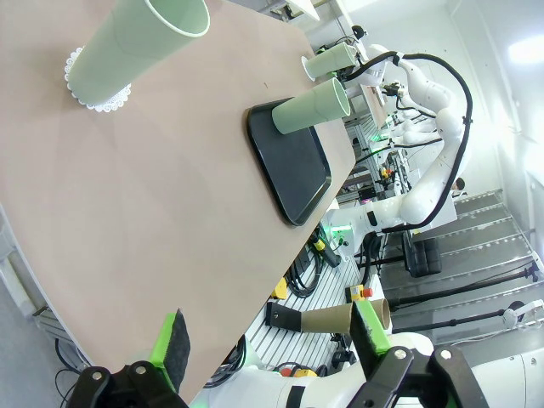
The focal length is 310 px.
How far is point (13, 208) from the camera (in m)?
0.208
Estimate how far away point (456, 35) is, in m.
3.434
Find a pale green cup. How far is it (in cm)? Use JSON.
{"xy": [324, 104], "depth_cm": 58.2}
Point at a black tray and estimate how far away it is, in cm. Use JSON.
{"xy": [293, 161], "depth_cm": 70.6}
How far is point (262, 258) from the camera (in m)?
0.518
